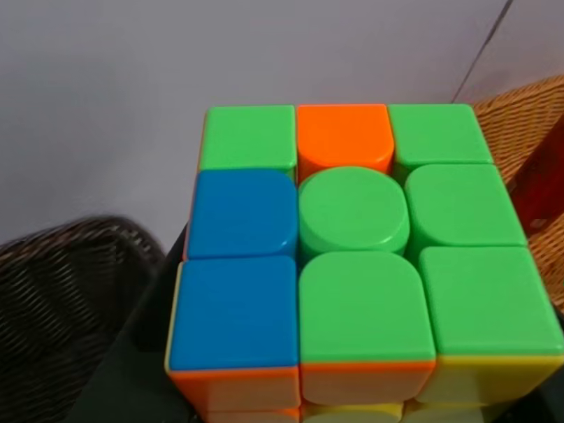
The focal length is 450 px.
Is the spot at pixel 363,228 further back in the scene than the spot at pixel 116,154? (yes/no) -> No
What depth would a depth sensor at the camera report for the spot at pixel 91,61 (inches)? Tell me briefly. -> Its depth is about 8.3 in.
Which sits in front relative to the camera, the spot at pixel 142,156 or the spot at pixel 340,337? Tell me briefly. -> Looks like the spot at pixel 340,337.
